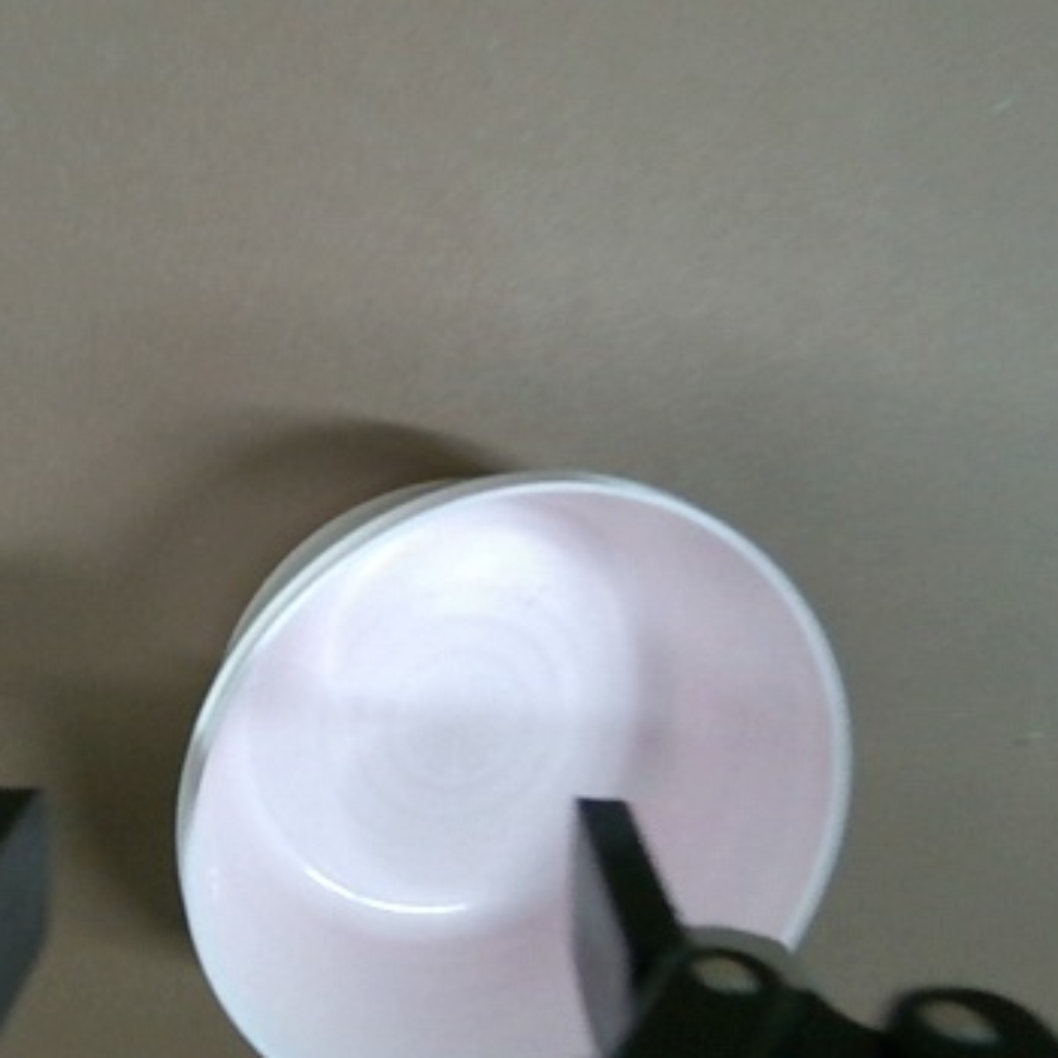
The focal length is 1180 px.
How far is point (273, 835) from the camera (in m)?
0.213
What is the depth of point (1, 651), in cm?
21.4
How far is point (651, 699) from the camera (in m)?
0.225
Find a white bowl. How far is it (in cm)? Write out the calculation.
Position in the image: (488, 651)
Opposite edges: (208, 980), (783, 577)
Size in the image = √((783 - 208)² + (980 - 577)²) = 702 px
Physical size ≈ 12.0 cm
Depth = focal length × physical size / size in the image = 1180 × 12.0 / 702 = 20.2 cm
